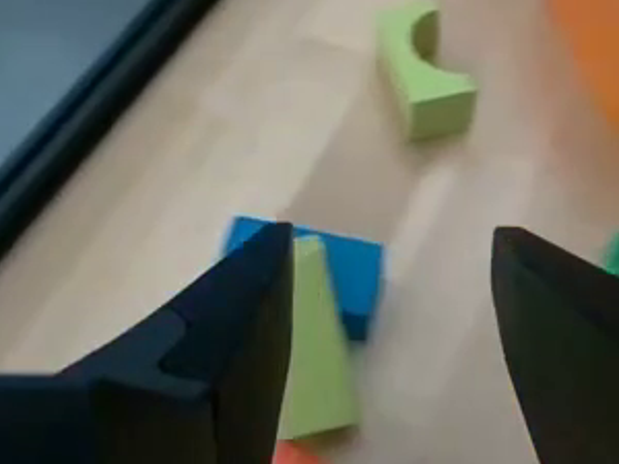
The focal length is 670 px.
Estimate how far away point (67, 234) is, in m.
0.297
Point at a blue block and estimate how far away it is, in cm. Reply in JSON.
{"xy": [353, 254], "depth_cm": 24.9}
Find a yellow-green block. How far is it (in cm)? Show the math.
Location: (320, 405)
Endpoints: (318, 238), (318, 432)
Apparent size = 432 - 238 = 194 px
Physical size ≈ 6.3 cm
Depth = focal length * physical size / apparent size = 670 * 6.3 / 194 = 21.8 cm
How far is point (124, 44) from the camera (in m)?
0.334
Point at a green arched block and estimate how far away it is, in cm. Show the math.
Location: (436, 91)
Endpoints: (404, 7), (449, 134)
Apparent size = sqrt((449 - 404)^2 + (134 - 7)^2) = 135 px
Physical size ≈ 6.3 cm
Depth = focal length * physical size / apparent size = 670 * 6.3 / 135 = 31.3 cm
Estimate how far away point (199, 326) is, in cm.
6.9
